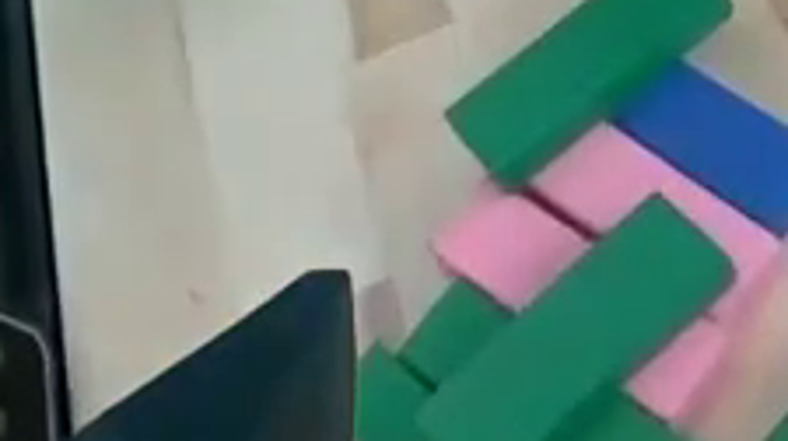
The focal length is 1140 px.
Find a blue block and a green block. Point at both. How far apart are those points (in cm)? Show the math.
Blue block: at (723, 141), depth: about 27.4 cm
Green block: at (660, 5), depth: about 28.4 cm
Gap across the image: about 3.7 cm
Depth gap = 28.4 - 27.4 = 1.0 cm
Total distance = sqrt(gap across the image^2 + depth gap^2) = sqrt(3.7^2 + 1.0^2) = 3.8 cm
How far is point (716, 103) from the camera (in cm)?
28.0
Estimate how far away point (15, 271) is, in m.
0.328
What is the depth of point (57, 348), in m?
0.313
